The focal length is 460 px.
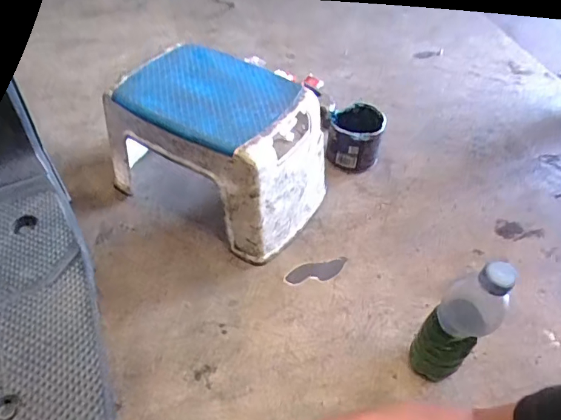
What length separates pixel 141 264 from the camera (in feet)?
2.464

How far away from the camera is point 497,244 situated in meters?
0.764

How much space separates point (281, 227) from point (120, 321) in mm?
284

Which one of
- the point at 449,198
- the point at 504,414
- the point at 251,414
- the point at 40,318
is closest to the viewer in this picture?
the point at 504,414

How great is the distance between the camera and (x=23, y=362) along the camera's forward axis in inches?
11.89

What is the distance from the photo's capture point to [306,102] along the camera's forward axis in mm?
721

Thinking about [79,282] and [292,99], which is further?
[292,99]

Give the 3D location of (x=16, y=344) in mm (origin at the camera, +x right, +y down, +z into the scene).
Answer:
(-182, 92, 314)

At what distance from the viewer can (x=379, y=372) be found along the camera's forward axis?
61.8 cm

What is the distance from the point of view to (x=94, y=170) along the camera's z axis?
0.896 meters

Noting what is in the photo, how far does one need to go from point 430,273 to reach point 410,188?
203mm

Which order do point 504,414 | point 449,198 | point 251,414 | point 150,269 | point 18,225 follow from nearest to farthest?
point 504,414 < point 18,225 < point 251,414 < point 150,269 < point 449,198

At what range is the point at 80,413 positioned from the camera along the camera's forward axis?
0.892ft

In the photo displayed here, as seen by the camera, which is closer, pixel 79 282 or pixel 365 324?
pixel 79 282

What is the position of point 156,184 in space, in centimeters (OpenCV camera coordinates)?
(-23.6, -4.9, 86.5)

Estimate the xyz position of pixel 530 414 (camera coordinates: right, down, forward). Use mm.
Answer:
(136, 111, 248)

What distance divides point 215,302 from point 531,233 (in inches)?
21.46

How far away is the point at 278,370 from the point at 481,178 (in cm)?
52.2

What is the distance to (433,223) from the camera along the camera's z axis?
0.803m

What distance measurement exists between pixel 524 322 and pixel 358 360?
260 millimetres

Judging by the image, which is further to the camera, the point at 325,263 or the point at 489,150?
the point at 489,150

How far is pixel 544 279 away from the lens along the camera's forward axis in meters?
0.715

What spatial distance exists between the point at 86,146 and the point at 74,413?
2.826ft
